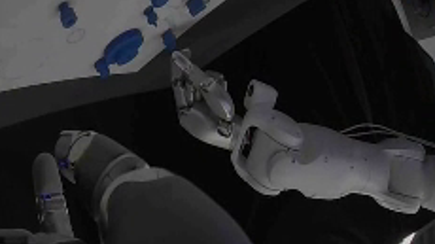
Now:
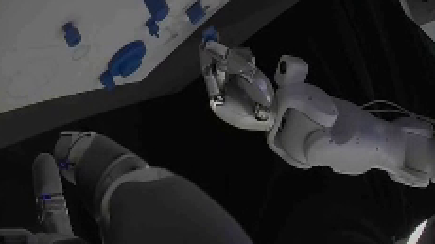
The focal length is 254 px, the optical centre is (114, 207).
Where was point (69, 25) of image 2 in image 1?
[64, 5]
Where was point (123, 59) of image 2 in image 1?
[120, 47]
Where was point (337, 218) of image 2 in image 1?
[327, 224]
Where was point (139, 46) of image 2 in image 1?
[136, 34]
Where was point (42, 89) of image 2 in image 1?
[35, 72]
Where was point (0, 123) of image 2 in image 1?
out of view
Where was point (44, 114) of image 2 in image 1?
[36, 98]
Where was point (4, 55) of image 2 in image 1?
out of view
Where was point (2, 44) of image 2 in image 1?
out of view
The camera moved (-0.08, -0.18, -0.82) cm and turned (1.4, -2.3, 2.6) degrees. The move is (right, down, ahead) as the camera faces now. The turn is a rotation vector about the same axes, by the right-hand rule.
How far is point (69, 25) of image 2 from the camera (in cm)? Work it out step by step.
Match in image 1: (64, 5)
Lens distortion: too large to triangulate
Depth ≈ 19.1 cm
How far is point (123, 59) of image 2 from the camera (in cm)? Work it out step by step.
Match in image 1: (120, 47)
Lens distortion: too large to triangulate
Depth ≈ 33.0 cm
